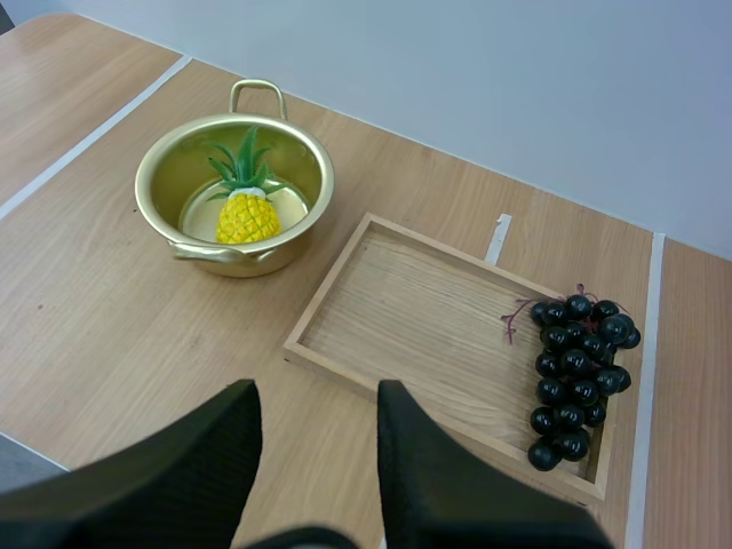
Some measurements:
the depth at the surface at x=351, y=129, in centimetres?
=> ~53.2 centimetres
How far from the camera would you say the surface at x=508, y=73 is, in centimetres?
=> ~42.2 centimetres
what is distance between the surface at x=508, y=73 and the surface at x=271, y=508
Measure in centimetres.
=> ~42.7 centimetres
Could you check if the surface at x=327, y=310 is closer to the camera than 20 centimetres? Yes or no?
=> no
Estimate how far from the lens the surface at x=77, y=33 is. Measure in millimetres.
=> ~582 millimetres
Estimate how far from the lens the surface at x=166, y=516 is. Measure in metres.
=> ~0.069 metres
